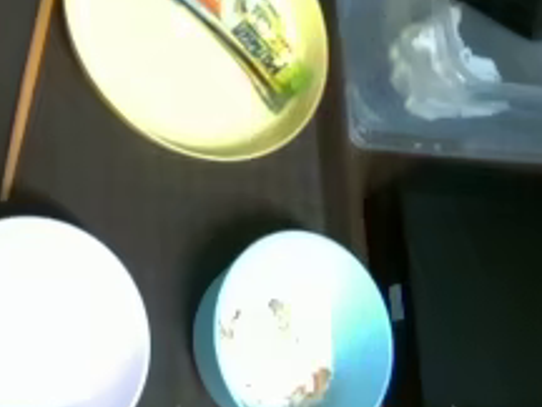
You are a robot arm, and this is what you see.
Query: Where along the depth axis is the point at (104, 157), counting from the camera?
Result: approximately 469 mm
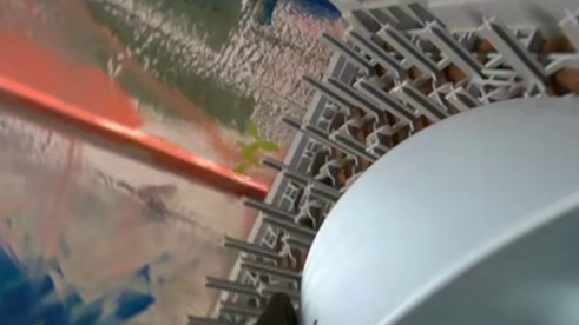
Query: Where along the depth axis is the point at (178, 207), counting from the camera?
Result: approximately 554 mm
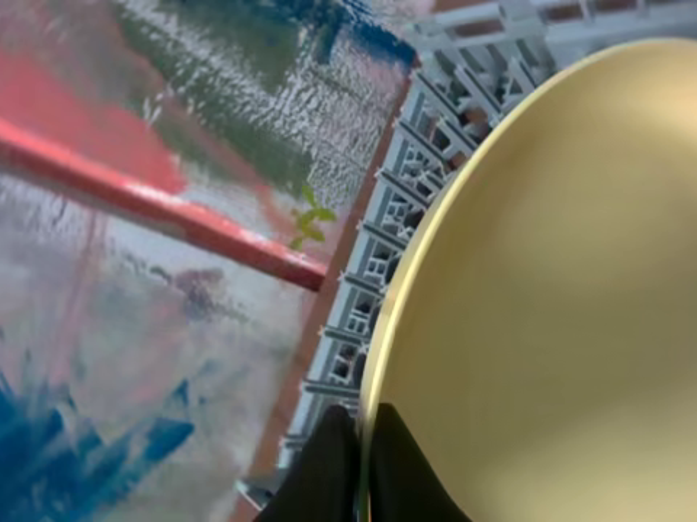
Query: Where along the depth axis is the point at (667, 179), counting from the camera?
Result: approximately 155 mm
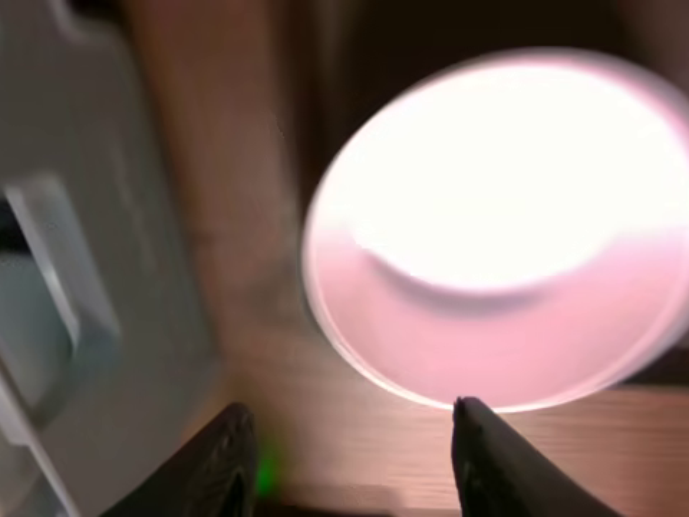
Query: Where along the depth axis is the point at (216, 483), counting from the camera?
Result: approximately 71 mm
